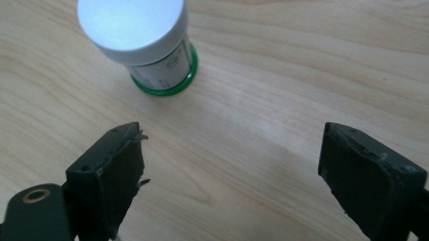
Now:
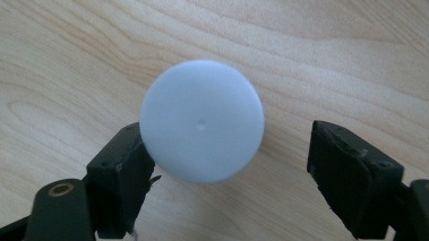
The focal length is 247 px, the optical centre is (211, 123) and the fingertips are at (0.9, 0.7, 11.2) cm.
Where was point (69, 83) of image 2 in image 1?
[46, 51]
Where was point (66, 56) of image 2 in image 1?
[47, 31]
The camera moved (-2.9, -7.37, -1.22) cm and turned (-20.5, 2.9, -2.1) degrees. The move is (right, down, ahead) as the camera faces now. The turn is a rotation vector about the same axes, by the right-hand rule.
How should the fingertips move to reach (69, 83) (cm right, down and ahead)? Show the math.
In image 1: (46, 51)
Lens distortion: small
With the camera's turn undone = (46, 51) rotated by (20.5, -2.9, 2.1) degrees = (-5, -76)
Disparity in y = -76 − 83 = -159 px
Pixels from centre = -76 − 123 = -199 px
Depth = (focal length × move down − pixels from centre × move ahead) / disparity = (247 × (-7.37) − (-199) × (-1.22)) / (-159) = (-1820.39 − 242.78) / (-159) = -2063.17 / (-159) = 13.0 cm
Right of the camera = (x − centre x) × depth / focal length = (69 − 211) × 13.0 / 247 = -7.5 cm
Down from the camera = (y − centre y) × depth / focal length = (83 − 123) × 13.0 / 247 = -2.1 cm
Offset = (right, down, depth) − fingertips = (-7.5, -2.1, 13.0) − (0.9, 0.7, 11.2) = (-8.4, -2.8, 1.8) cm
Would the fingertips close on that exact spot? no
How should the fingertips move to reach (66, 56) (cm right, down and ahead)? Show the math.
In image 1: (47, 31)
Lens distortion: small
With the camera's turn undone = (47, 31) rotated by (20.5, -2.9, 2.1) degrees = (-11, -108)
Disparity in y = -108 − 56 = -164 px
Pixels from centre = -108 − 123 = -231 px
Depth = (focal length × move down − pixels from centre × move ahead) / disparity = (247 × (-7.37) − (-231) × (-1.22)) / (-164) = (-1820.39 − 281.82) / (-164) = -2102.21 / (-164) = 12.8 cm
Right of the camera = (x − centre x) × depth / focal length = (66 − 211) × 12.8 / 247 = -7.5 cm
Down from the camera = (y − centre y) × depth / focal length = (56 − 123) × 12.8 / 247 = -3.5 cm
Offset = (right, down, depth) − fingertips = (-7.5, -3.5, 12.8) − (0.9, 0.7, 11.2) = (-8.4, -4.2, 1.6) cm
Would the fingertips close on that exact spot? no
